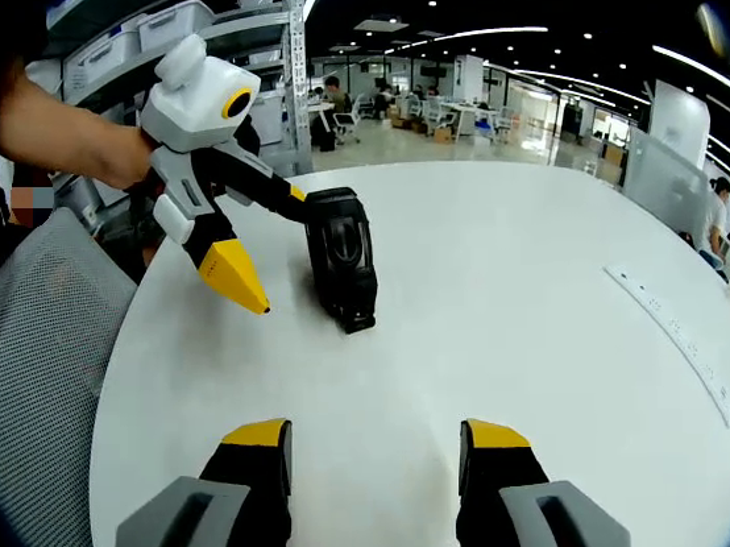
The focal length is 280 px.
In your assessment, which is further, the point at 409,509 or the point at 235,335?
the point at 235,335

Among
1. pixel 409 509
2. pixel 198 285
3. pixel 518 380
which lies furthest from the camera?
pixel 198 285

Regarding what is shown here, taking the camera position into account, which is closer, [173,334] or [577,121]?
[173,334]

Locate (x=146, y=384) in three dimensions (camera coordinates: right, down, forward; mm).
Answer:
(-179, 87, 162)

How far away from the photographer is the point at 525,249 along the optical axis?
29.4 centimetres

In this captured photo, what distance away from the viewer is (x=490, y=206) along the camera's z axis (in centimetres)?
39.0

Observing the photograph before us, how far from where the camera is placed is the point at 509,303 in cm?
22.3

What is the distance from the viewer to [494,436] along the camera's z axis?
0.263 feet

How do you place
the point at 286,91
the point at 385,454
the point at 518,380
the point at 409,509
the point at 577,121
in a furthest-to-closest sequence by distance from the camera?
the point at 577,121
the point at 286,91
the point at 518,380
the point at 385,454
the point at 409,509

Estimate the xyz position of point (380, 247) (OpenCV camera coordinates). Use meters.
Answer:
(0.016, -0.028, 0.298)

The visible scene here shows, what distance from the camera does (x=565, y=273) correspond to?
25.6 centimetres

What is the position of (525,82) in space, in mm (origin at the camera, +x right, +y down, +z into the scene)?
(3394, -4220, 4256)

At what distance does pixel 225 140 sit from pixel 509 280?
29.3cm

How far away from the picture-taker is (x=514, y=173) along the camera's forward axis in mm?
560

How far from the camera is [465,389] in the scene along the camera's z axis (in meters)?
0.163

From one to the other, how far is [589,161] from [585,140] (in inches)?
26.84

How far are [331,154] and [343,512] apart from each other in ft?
12.964

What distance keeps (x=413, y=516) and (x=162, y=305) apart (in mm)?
291

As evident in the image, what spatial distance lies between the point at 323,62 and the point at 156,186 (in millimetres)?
6518

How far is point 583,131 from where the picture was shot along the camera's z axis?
376.3 cm

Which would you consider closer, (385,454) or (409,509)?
(409,509)

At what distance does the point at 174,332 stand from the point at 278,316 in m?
0.105

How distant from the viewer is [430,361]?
18.2 cm
